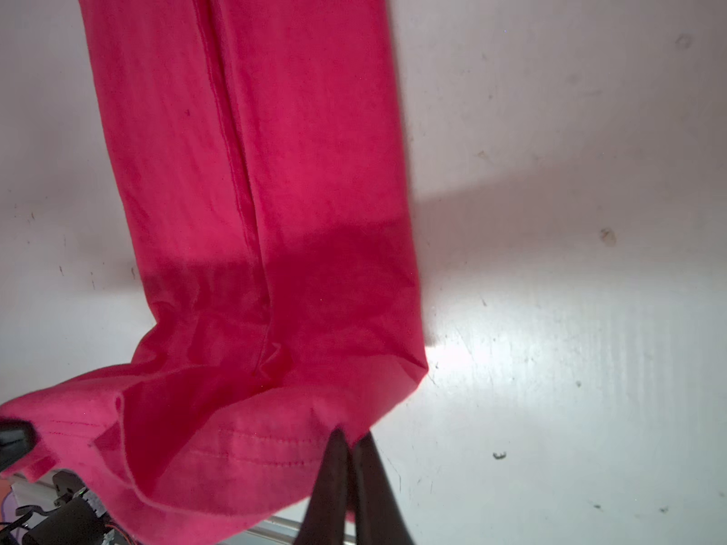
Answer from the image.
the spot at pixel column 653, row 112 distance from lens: 5.0 in.
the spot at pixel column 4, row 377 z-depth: 16.7 in.
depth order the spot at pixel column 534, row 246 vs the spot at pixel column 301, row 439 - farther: The spot at pixel column 534, row 246.
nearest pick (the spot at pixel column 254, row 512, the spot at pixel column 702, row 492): The spot at pixel column 254, row 512.
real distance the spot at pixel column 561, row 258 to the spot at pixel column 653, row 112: 2.4 in.
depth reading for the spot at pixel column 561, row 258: 5.9 in.
